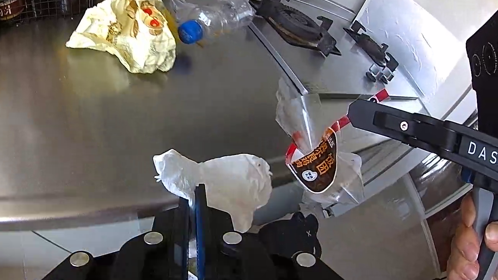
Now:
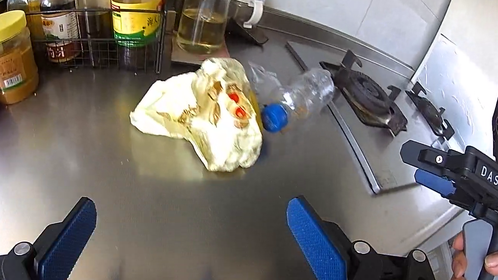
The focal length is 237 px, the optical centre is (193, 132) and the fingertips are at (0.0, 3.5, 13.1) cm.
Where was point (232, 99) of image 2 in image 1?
[146, 13]
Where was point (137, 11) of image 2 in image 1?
out of view
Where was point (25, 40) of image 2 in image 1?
out of view
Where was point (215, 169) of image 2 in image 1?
[137, 71]
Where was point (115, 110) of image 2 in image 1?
[55, 48]
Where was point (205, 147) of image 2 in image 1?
[128, 57]
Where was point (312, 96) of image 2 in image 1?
[230, 17]
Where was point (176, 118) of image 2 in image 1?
[103, 37]
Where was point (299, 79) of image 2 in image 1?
[216, 4]
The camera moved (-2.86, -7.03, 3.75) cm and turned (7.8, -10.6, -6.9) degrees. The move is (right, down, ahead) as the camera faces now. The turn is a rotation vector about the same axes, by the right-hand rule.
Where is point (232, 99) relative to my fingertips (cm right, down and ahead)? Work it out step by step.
Match in image 1: (146, 13)
Lens distortion: too large to triangulate
Depth ≈ 21.6 cm
Right of the camera = (x − centre x) × depth / focal length = (232 − 193) × 21.6 / 237 = 3.6 cm
Down from the camera = (y − centre y) × depth / focal length = (99 − 132) × 21.6 / 237 = -3.0 cm
Offset = (right, down, depth) − fingertips = (3.6, -3.0, 21.6) − (0.0, 3.5, 13.1) = (3.6, -6.5, 8.5) cm
Would the fingertips close on that exact spot? no
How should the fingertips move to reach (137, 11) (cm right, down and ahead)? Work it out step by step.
Match in image 1: out of view, so can't triangulate
Depth ≈ 25.3 cm
Right of the camera ≈ -6.7 cm
Down from the camera ≈ -14.6 cm
Offset = (right, down, depth) − fingertips = (-6.7, -14.6, 25.3) − (0.0, 3.5, 13.1) = (-6.7, -18.1, 12.2) cm
Would the fingertips close on that exact spot? no
